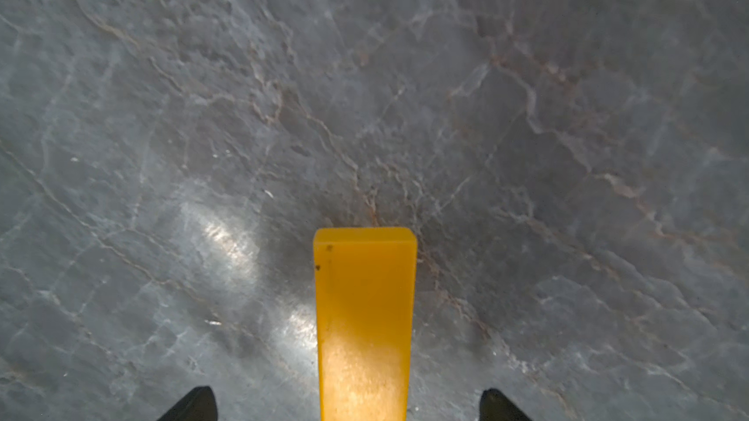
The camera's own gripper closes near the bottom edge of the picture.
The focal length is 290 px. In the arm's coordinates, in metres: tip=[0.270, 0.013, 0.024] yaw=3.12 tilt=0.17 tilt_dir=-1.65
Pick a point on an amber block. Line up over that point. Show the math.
Amber block: pixel (362, 349)
Going straight down, the gripper lands at: (343, 403)
Offset right in the image ≈ 0.006 m
Offset up in the image ≈ 0.019 m
Image right, in the arm's axes = (cos(yaw), sin(yaw)) = (cos(3.12), sin(3.12)) = (-1.000, 0.022)
Image up, in the arm's axes = (-sin(yaw), cos(yaw)) = (-0.022, -1.000)
Move = offset right × image right + offset up × image up = 0.006 × (-1.000, 0.022) + 0.019 × (-0.022, -1.000) = (-0.006, -0.019) m
Target = tip + move = (0.270, 0.013) + (-0.006, -0.019) = (0.264, -0.006) m
Length of the move = √((-0.006)² + (-0.019)²) = 0.01992 m
Lined up before moving (within 0.02 m)? 0.01992 < 0.02, so yes
